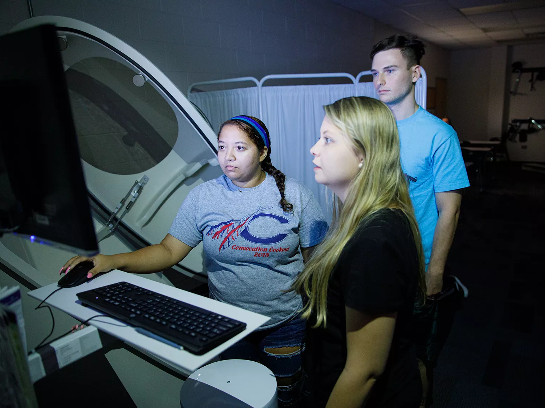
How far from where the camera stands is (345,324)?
0.92 meters

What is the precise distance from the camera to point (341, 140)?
3.04 feet

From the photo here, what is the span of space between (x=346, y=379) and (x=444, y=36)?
8.38 meters

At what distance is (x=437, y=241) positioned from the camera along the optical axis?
64.8 inches

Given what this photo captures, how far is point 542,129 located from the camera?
30.1ft

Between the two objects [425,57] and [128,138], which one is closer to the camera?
[128,138]

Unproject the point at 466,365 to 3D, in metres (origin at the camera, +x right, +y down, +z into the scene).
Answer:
(1.09, 0.91, 2.20)

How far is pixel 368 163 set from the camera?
3.00 feet

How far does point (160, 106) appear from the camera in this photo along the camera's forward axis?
8.18ft

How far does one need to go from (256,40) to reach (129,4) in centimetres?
132

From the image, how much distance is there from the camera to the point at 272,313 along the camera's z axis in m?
1.35

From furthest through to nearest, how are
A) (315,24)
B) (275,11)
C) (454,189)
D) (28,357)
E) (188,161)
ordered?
1. (315,24)
2. (275,11)
3. (188,161)
4. (454,189)
5. (28,357)

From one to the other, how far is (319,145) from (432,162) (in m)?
0.88

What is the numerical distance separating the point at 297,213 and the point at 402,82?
2.72 ft

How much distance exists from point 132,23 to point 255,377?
223 centimetres

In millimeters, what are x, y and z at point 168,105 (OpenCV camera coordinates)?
(-665, -631, 2479)

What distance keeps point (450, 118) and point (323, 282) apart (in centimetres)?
1059

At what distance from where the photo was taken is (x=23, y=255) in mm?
1408

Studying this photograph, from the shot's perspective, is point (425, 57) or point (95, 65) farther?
point (425, 57)

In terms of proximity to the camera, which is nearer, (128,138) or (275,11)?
(128,138)

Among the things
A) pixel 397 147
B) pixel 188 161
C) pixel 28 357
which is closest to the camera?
pixel 28 357

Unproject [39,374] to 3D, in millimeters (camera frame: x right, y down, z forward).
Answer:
(-452, 331, 745)

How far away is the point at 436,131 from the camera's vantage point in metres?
1.62
